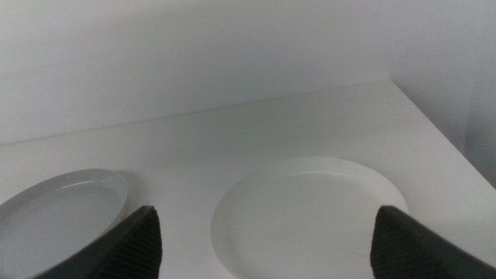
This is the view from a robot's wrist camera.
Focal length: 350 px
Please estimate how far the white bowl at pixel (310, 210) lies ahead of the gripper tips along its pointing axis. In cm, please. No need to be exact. 21 cm
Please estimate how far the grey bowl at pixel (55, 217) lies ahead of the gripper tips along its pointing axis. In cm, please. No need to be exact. 27 cm
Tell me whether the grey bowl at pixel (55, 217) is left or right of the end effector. Left
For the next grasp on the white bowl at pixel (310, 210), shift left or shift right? Right
